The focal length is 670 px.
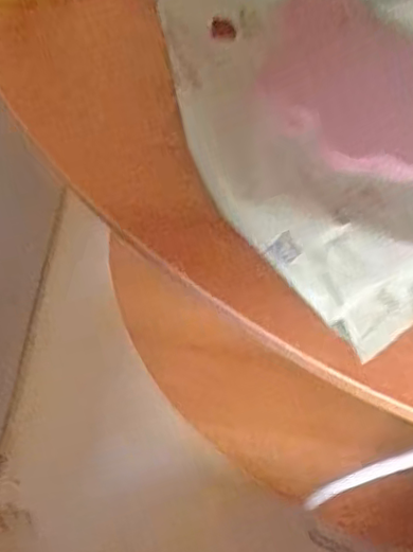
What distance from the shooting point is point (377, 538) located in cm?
67.1

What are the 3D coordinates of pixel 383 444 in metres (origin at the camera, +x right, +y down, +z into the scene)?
(0.185, 0.176, 0.680)

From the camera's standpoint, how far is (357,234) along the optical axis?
0.263m

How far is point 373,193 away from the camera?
0.901 ft

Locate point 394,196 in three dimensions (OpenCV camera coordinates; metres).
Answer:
(0.076, -0.031, 0.273)

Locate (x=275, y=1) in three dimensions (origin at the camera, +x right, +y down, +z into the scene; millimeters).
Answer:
(34, -129, 333)

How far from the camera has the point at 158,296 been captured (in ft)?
2.571

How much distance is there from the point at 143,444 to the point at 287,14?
1.663 ft

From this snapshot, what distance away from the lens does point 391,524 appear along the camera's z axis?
0.668 meters

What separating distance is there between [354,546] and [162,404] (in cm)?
25.5

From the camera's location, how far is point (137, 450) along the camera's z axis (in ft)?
2.360

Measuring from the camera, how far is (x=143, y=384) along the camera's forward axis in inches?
30.07

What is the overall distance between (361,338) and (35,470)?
53.9cm

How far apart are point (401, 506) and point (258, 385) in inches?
8.01

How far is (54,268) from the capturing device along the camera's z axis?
33.68 inches

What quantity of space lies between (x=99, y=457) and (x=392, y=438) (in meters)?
0.311

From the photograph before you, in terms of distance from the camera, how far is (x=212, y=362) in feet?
2.599
